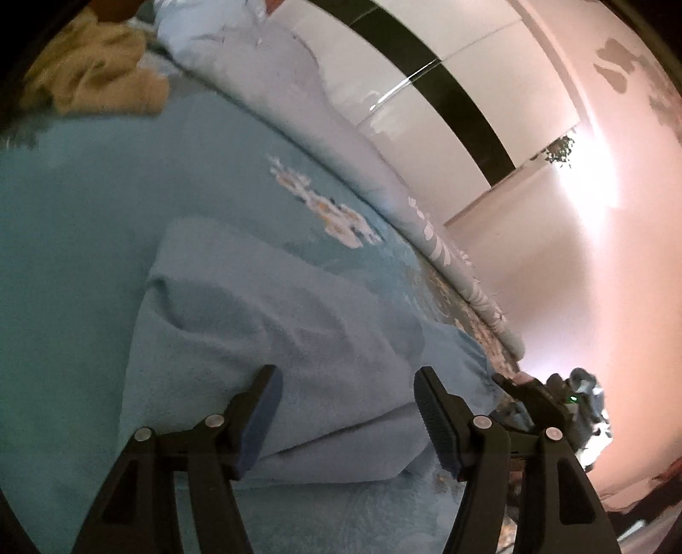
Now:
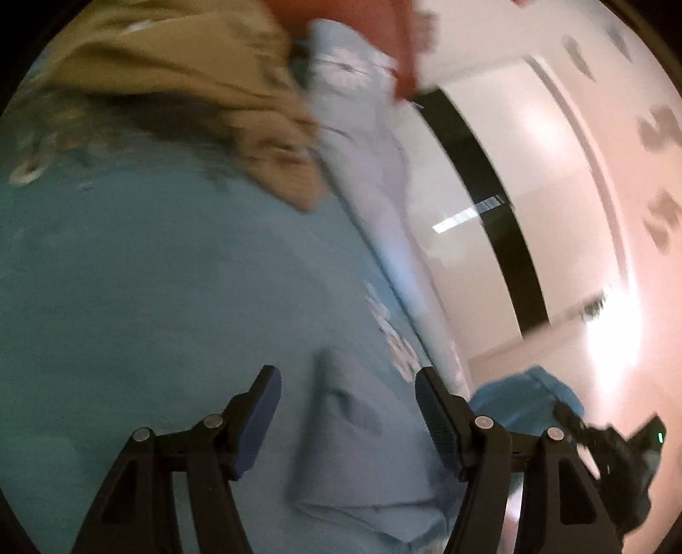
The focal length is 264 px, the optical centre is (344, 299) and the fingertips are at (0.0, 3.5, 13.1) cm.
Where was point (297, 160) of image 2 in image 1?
[117, 72]
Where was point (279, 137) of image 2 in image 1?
[88, 63]
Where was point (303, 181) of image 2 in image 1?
[134, 88]
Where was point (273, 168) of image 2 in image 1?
[91, 94]
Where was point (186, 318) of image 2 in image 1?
out of view
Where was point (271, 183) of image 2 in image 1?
[97, 107]
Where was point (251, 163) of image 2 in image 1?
[69, 104]
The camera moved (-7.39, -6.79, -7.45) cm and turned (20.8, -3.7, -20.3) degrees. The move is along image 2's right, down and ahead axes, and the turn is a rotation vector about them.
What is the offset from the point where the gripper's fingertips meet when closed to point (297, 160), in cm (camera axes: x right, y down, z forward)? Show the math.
In image 1: (117, 72)
Lens distortion: too large to triangulate
Depth by eye ~ 27.2 cm
Right of the camera ~ -5.4 cm
Down from the camera ~ -16.1 cm
From the fingertips = (right, down, depth) - fingertips = (-5.4, -16.1, 27.2) - (0.0, 3.5, 13.1) = (-5.4, -19.6, 14.1) cm
Would the fingertips close on that exact spot? no
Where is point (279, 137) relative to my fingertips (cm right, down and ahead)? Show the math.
In image 1: (88, 63)
Lens distortion: too large to triangulate
Depth by eye ~ 23.8 cm
Right of the camera ~ -6.9 cm
Down from the camera ~ -17.4 cm
From the fingertips = (right, down, depth) - fingertips = (-6.9, -17.4, 23.8) - (0.0, 3.5, 13.1) = (-6.9, -20.9, 10.7) cm
Would the fingertips close on that exact spot? no
